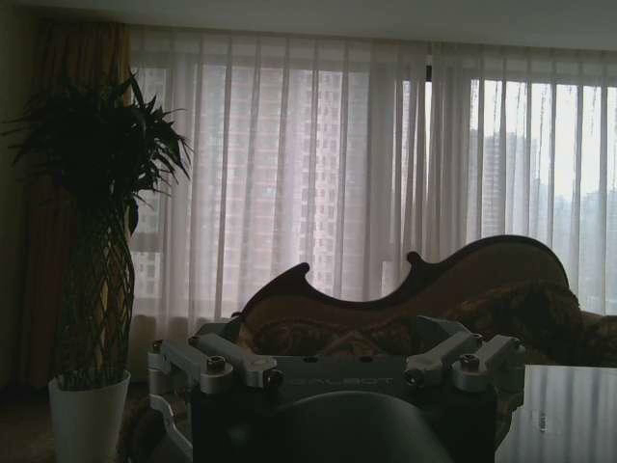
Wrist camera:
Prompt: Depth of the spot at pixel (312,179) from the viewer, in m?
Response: Around 2.449 meters

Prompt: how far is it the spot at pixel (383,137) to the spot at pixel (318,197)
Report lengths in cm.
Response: Around 57.9 centimeters

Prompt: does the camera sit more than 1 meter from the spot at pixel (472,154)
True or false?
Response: True

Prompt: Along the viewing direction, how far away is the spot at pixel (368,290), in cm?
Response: Around 244.7 centimeters

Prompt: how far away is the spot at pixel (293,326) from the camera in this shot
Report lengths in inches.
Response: Around 63.7 inches

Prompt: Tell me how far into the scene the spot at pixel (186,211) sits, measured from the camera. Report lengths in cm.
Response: Around 243.6 centimeters

